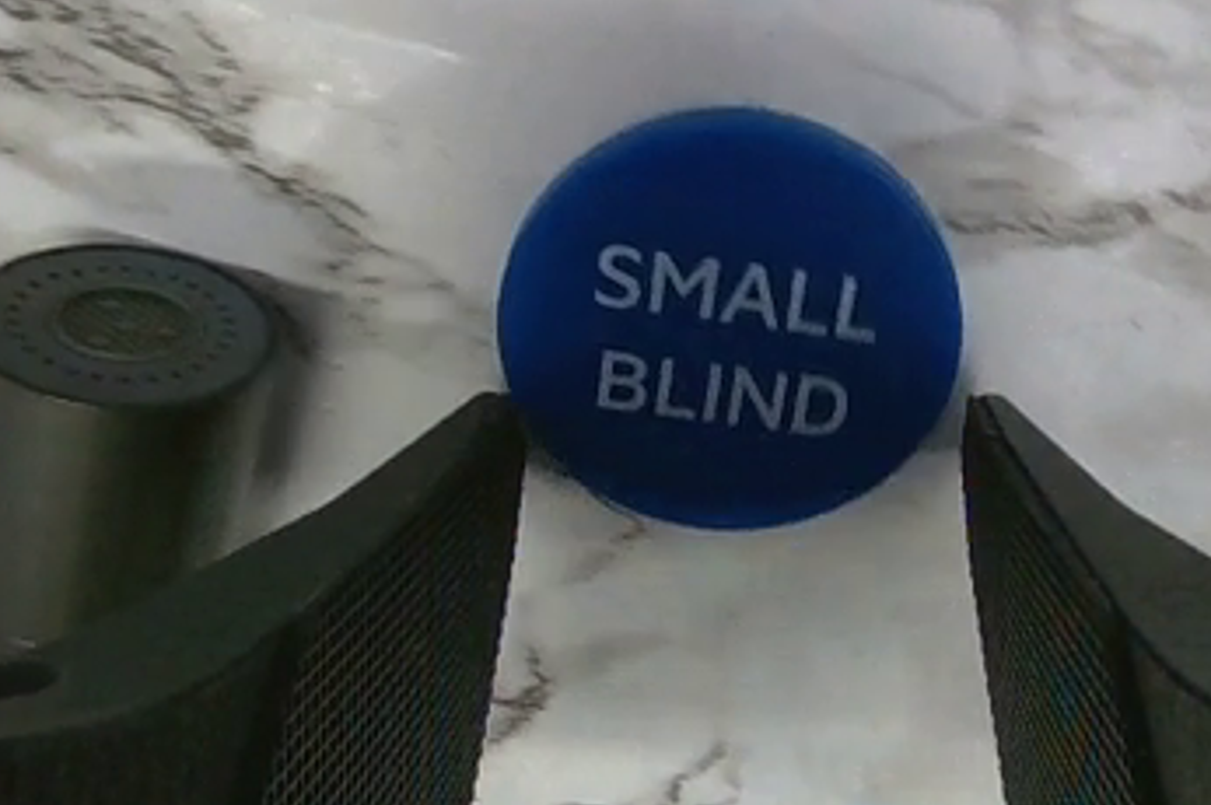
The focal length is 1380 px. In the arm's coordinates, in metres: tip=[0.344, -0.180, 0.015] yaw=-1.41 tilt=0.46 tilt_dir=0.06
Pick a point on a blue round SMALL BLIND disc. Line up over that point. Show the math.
Blue round SMALL BLIND disc: at (733, 302)
Spot straight below the gripper: (740, 425)
Offset right in the picture ≈ 0.000 m
Offset up in the picture ≈ 0.017 m
Picture right, in the arm's axes = (cos(yaw), sin(yaw)) = (cos(-1.41), sin(-1.41)) = (0.160, -0.987)
Picture up, in the arm's axes = (-sin(yaw), cos(yaw)) = (0.987, 0.160)
Move = offset right × picture right + offset up × picture up = 0.000 × (0.160, -0.987) + 0.017 × (0.987, 0.160) = (0.017, 0.003) m
New position = tip + move = (0.344, -0.180) + (0.017, 0.003) = (0.361, -0.177) m
Length of the move = √(0.017² + 0.003²) = 0.017 m
Lined up already (within 0.02 m)? 0.017 < 0.02, so yes
